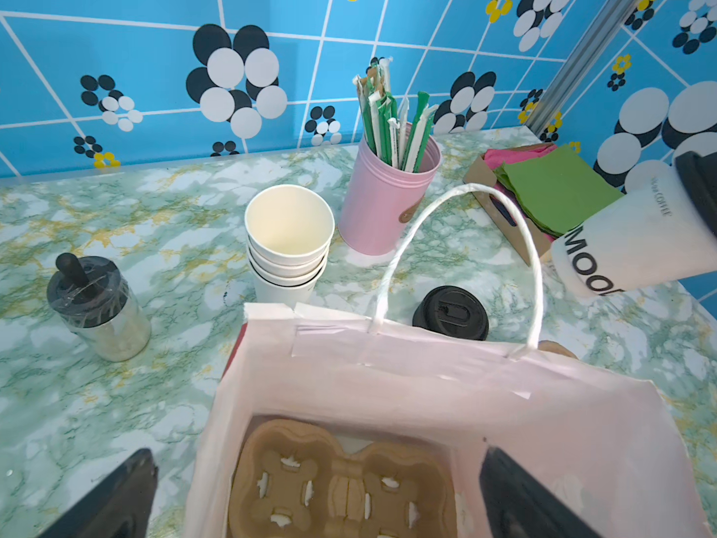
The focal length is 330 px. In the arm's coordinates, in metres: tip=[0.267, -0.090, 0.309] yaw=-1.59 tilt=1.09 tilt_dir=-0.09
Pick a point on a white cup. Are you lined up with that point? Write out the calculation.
White cup: at (287, 218)
Where the gripper would land if it went straight down: (268, 511)
Gap right in the image ~ -0.004 m
Gap up in the image ~ 0.247 m
Image right, in the arm's axes = (cos(yaw), sin(yaw)) = (cos(-1.59), sin(-1.59)) = (-0.019, -1.000)
Image up, in the arm's axes = (-sin(yaw), cos(yaw)) = (1.000, -0.019)
Move = gap right * image right + gap up * image up = -0.004 * (-0.019, -1.000) + 0.247 * (1.000, -0.019) = (0.247, -0.001) m
Goal = tip + move = (0.267, -0.090) + (0.247, -0.001) = (0.514, -0.091) m
Distance to move = sqrt(0.247**2 + (-0.001)**2) = 0.247 m
Lined up (within 0.02 m)? 0.247 >= 0.02, so no
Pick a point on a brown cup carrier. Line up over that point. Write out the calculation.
Brown cup carrier: at (313, 498)
Where the gripper would land if it went straight down: (268, 511)
Gap right in the image ~ 0.044 m
Gap up in the image ~ 0.009 m
Image right, in the arm's axes = (cos(yaw), sin(yaw)) = (cos(-1.59), sin(-1.59)) = (-0.019, -1.000)
Image up, in the arm's axes = (-sin(yaw), cos(yaw)) = (1.000, -0.019)
Move = gap right * image right + gap up * image up = 0.044 * (-0.019, -1.000) + 0.009 * (1.000, -0.019) = (0.008, -0.044) m
Goal = tip + move = (0.267, -0.090) + (0.008, -0.044) = (0.275, -0.134) m
Distance to move = sqrt(0.008**2 + (-0.044)**2) = 0.045 m
Lined up to begin with (within 0.02 m)? 0.045 >= 0.02, so no
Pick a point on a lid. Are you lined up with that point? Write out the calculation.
Lid: at (452, 313)
Where the gripper would land if it went straight down: (268, 511)
Gap right in the image ~ 0.217 m
Gap up in the image ~ 0.196 m
Image right, in the arm's axes = (cos(yaw), sin(yaw)) = (cos(-1.59), sin(-1.59)) = (-0.019, -1.000)
Image up, in the arm's axes = (-sin(yaw), cos(yaw)) = (1.000, -0.019)
Move = gap right * image right + gap up * image up = 0.217 * (-0.019, -1.000) + 0.196 * (1.000, -0.019) = (0.192, -0.221) m
Goal = tip + move = (0.267, -0.090) + (0.192, -0.221) = (0.459, -0.311) m
Distance to move = sqrt(0.192**2 + (-0.221)**2) = 0.293 m
Lined up (within 0.02 m)? 0.293 >= 0.02, so no
